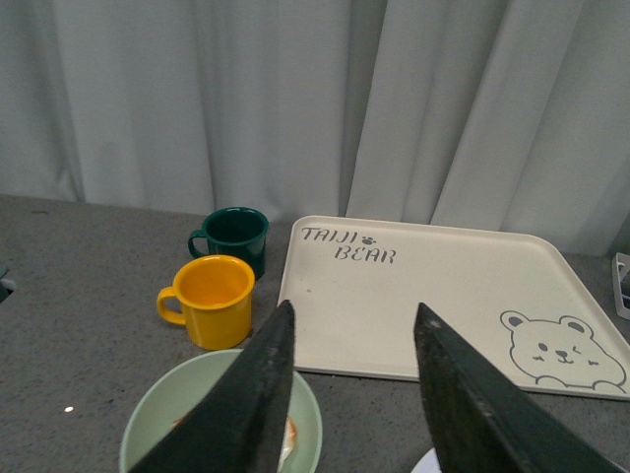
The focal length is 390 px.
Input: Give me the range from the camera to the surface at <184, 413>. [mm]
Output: Roughly 312 mm from the viewpoint.
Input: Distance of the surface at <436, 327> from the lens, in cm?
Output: 9 cm or so.
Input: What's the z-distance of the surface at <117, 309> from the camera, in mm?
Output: The surface at <117, 309> sits about 436 mm away.
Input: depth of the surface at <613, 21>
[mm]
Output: 416 mm or so.
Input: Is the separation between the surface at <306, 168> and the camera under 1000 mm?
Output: yes
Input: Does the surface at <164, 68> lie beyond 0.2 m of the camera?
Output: yes
